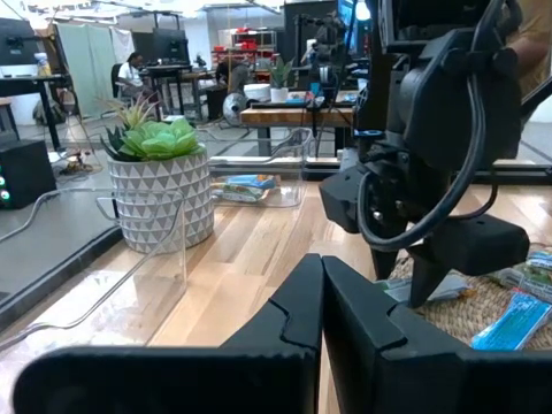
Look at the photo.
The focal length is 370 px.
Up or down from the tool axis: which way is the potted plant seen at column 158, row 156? Down
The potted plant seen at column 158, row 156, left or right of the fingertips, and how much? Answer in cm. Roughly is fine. Left: 18 cm
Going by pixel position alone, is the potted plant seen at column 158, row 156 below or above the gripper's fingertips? Above
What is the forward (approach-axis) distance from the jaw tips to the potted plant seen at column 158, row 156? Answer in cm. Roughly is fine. 36 cm
